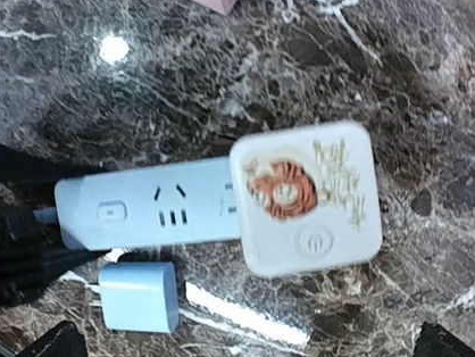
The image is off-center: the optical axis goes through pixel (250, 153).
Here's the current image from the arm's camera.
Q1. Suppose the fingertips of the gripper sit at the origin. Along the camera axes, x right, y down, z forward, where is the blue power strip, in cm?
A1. (-5.3, -2.0, 11.5)

